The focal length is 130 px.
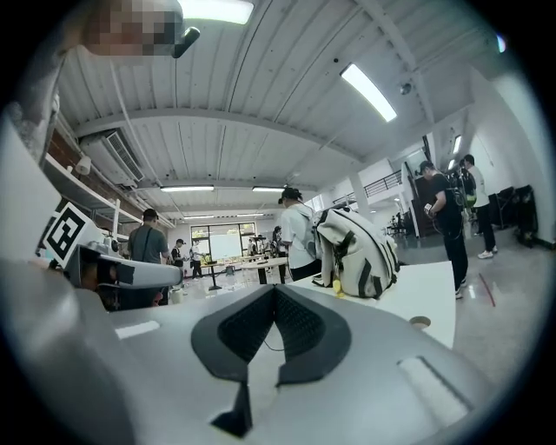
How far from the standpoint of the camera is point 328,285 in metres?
0.59

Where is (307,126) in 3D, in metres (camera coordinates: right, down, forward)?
(0.557, -1.663, 1.979)

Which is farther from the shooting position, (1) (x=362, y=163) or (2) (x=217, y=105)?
(1) (x=362, y=163)

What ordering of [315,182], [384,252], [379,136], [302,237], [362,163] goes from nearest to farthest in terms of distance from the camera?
[384,252], [302,237], [379,136], [362,163], [315,182]

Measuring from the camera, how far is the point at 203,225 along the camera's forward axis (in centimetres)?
454.9

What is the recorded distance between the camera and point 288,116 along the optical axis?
68.70 inches

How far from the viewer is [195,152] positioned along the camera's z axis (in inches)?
82.96

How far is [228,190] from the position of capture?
12.575 feet

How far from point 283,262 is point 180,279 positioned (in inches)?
81.93

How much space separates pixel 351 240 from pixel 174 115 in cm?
219.5

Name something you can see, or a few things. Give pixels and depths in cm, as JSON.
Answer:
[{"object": "backpack", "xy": [356, 251], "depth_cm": 43.6}]

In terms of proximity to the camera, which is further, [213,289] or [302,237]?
[213,289]

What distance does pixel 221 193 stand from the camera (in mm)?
3933

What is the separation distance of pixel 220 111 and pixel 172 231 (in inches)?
186.55

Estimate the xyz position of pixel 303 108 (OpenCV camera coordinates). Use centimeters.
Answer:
(41.5, -171.0, 160.3)

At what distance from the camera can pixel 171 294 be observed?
6.189ft

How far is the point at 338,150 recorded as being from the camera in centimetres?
245.3

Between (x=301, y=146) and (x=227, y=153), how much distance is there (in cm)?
152.8
